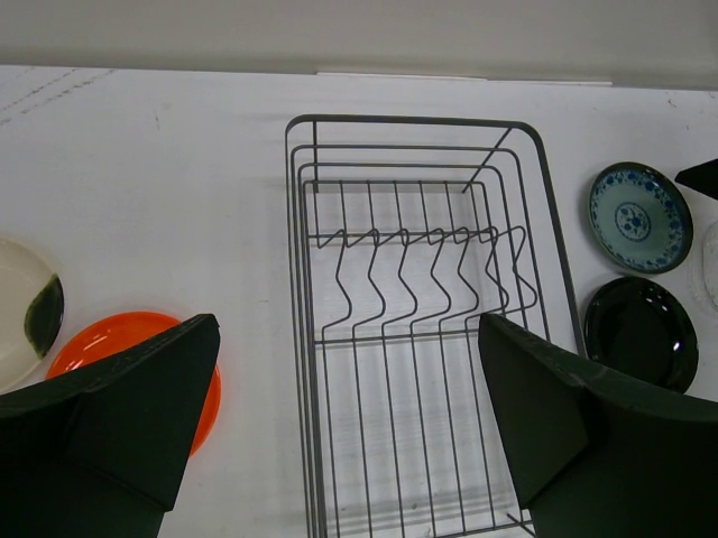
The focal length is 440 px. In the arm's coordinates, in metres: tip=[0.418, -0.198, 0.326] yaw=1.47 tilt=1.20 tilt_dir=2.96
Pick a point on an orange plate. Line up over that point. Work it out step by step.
Orange plate: at (113, 335)
Spot straight below the gripper: (295, 380)
Gap right in the picture ≈ -0.170 m
Gap up in the picture ≈ 0.039 m
Picture right, in the arm's axes = (cos(yaw), sin(yaw)) = (cos(1.47), sin(1.47)) = (0.101, 0.995)
Picture up, in the arm's axes = (-sin(yaw), cos(yaw)) = (-0.995, 0.101)
Move = gap right × picture right + gap up × picture up = -0.170 × (0.101, 0.995) + 0.039 × (-0.995, 0.101) = (-0.056, -0.165) m
Target = tip + move = (0.418, -0.198) + (-0.056, -0.165) = (0.362, -0.363) m
Distance to move = √((-0.056)² + (-0.165)²) = 0.174 m
Lined up before the move (within 0.02 m)? 0.174 ≥ 0.02, so no
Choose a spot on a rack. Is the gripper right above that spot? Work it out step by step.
Rack: at (415, 213)
Spot straight below the gripper: (295, 380)
Gap right in the picture ≈ 0.131 m
Gap up in the picture ≈ 0.187 m
Picture right, in the arm's axes = (cos(yaw), sin(yaw)) = (cos(1.47), sin(1.47)) = (0.101, 0.995)
Picture up, in the arm's axes = (-sin(yaw), cos(yaw)) = (-0.995, 0.101)
Move = gap right × picture right + gap up × picture up = 0.131 × (0.101, 0.995) + 0.187 × (-0.995, 0.101) = (-0.173, 0.149) m
Target = tip + move = (0.418, -0.198) + (-0.173, 0.149) = (0.245, -0.049) m
Distance to move = √((-0.173)² + 0.149²) = 0.228 m
Lined up (within 0.02 m)? 0.228 ≥ 0.02, so no
